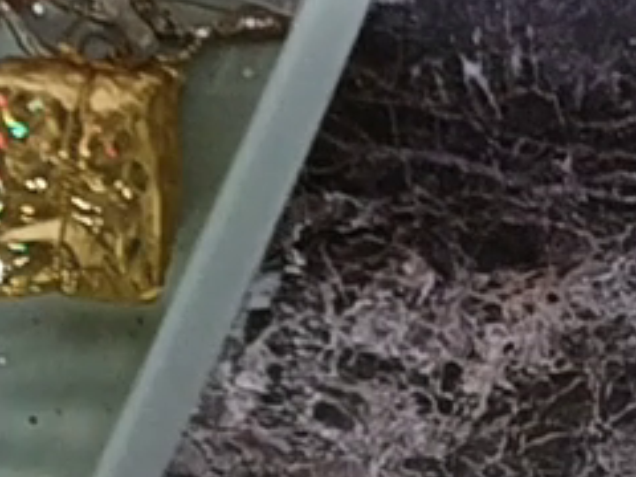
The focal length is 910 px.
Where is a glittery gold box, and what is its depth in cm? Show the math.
Pixel: (62, 178)
Edge pixels: (64, 49), (64, 295)
Apparent size = 295 - 49 = 246 px
Actual size ~ 3.8 cm
Depth = focal length * actual size / apparent size = 910 * 3.8 / 246 = 14.1 cm
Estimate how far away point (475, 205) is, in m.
0.163
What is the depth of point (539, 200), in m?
0.162
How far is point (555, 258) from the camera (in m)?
0.160
